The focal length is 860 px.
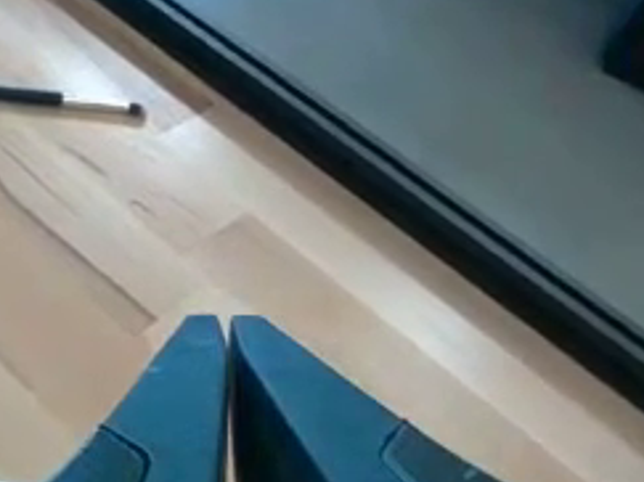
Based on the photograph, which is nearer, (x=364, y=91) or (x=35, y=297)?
(x=35, y=297)

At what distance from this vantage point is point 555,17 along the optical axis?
2.62 metres

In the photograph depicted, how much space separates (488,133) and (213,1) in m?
0.72

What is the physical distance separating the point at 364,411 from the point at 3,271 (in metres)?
0.24

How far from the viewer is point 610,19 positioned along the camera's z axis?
272.0cm

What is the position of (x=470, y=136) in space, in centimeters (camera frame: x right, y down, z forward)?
(32.4, -24.0, 204.3)

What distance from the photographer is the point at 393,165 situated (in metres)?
0.39

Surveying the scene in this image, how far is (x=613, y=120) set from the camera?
7.586 feet

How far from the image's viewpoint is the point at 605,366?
1.192ft

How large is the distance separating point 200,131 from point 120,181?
0.182 ft

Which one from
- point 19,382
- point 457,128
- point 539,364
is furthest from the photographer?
point 457,128

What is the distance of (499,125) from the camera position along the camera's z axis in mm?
2112

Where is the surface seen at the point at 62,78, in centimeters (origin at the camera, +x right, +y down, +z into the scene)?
(-11.8, -7.4, 37.8)

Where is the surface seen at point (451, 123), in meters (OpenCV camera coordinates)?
(0.285, -0.272, 2.052)

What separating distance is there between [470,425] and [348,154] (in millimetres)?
133

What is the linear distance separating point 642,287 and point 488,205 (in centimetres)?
33.9

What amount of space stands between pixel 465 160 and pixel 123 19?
159.8 centimetres

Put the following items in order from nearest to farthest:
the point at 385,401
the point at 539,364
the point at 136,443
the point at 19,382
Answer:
the point at 136,443, the point at 19,382, the point at 385,401, the point at 539,364

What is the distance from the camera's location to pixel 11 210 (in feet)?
1.02

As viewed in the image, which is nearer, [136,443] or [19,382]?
[136,443]

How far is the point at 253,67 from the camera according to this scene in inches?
16.05

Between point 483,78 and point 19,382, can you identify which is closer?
point 19,382

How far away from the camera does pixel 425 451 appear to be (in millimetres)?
74
